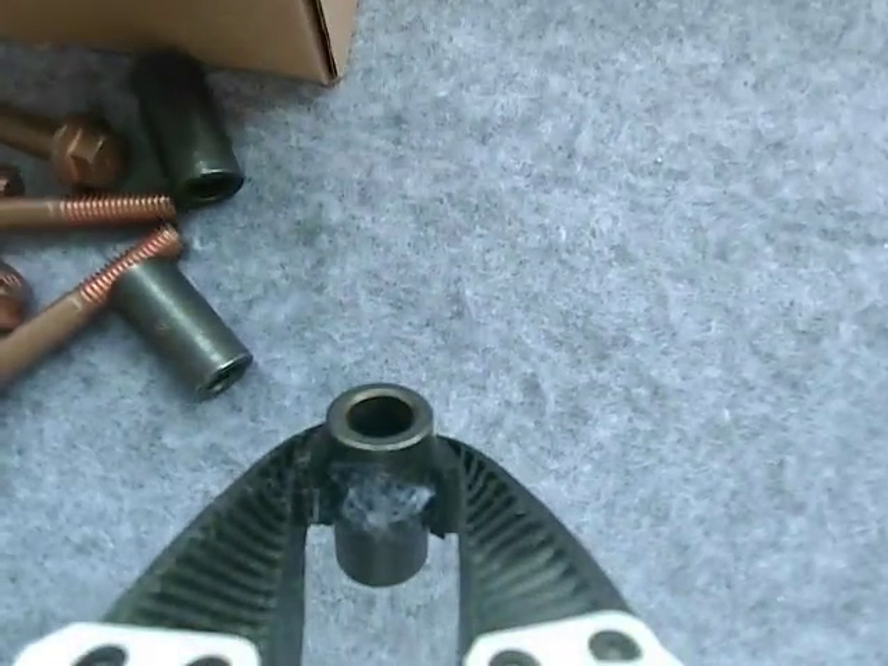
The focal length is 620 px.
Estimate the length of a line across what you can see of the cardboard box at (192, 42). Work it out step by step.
Real span ≈ 8.6 cm
Opposite edges: (27, 42), (350, 42)
Span in the image = 350 − 27 = 323 px
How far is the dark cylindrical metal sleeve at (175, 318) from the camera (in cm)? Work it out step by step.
Real span ≈ 3.7 cm
Opposite edges: (130, 269), (235, 382)
Span in the image = √((235 − 130)² + (382 − 269)²) = 154 px
Depth = focal length × real span / span in the image = 620 × 3.7 / 154 = 14.9 cm
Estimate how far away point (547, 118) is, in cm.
17.0
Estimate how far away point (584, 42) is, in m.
0.173
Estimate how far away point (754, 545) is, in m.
0.153
